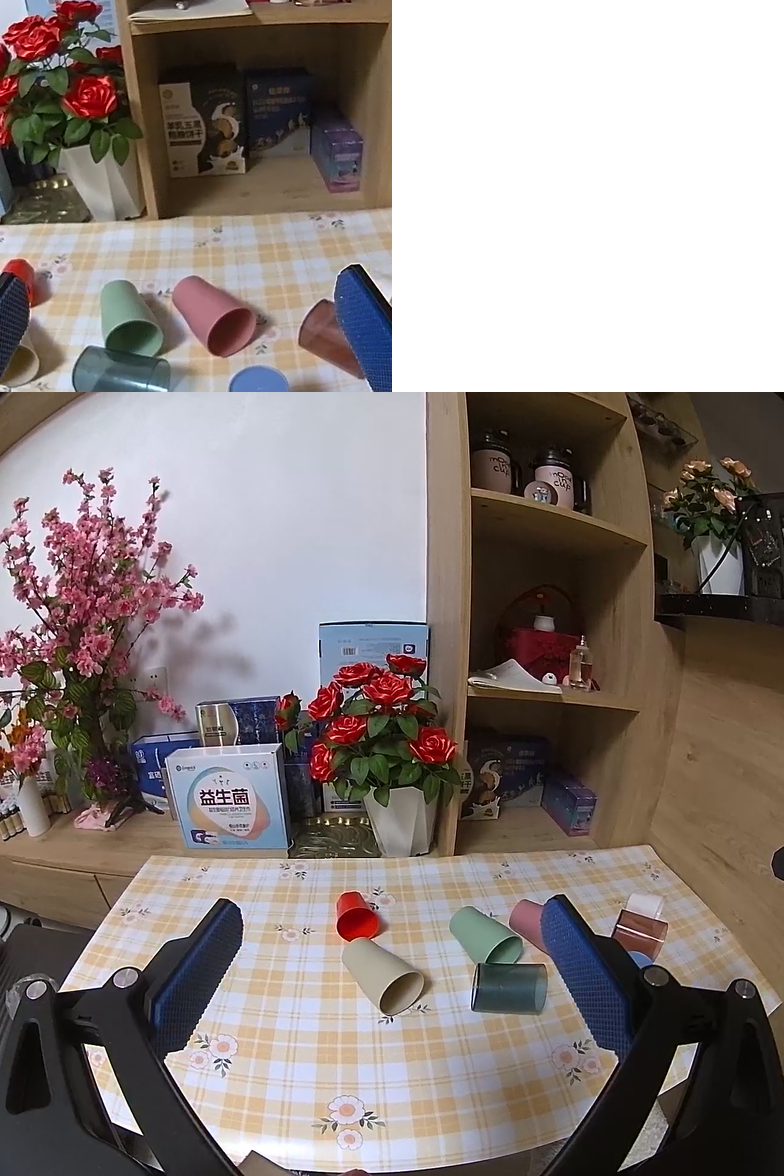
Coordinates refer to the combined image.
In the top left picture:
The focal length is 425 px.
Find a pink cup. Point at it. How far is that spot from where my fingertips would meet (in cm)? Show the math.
Where the fingertips would meet: at (181, 283), depth: about 12.9 cm
Pink cup: at (214, 316), depth: about 45.8 cm
Forward = object depth - fingertip depth = 45.8 - 12.9 = 32.9 cm
Right of the fingertips: about 4.0 cm
Down from the fingertips: about 13.2 cm
Straight-line distance = sqrt(forward^2 + right^2 + down^2) = sqrt(32.9^2 + 4.0^2 + 13.2^2) = 35.7 cm
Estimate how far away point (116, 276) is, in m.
0.641
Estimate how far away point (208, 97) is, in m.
0.874
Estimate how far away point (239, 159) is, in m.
0.932
